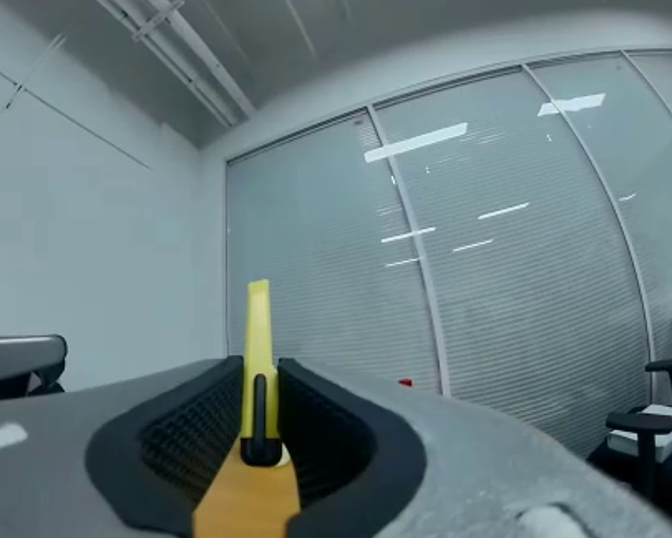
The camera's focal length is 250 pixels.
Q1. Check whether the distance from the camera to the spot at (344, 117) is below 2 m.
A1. yes

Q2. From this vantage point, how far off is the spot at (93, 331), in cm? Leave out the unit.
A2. 74.5

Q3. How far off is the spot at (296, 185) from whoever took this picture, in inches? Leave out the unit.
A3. 54.4

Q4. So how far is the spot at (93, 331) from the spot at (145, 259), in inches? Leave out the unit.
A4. 18.3

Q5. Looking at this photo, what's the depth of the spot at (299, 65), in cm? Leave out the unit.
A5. 156.5

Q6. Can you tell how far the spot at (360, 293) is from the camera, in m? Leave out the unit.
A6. 1.197

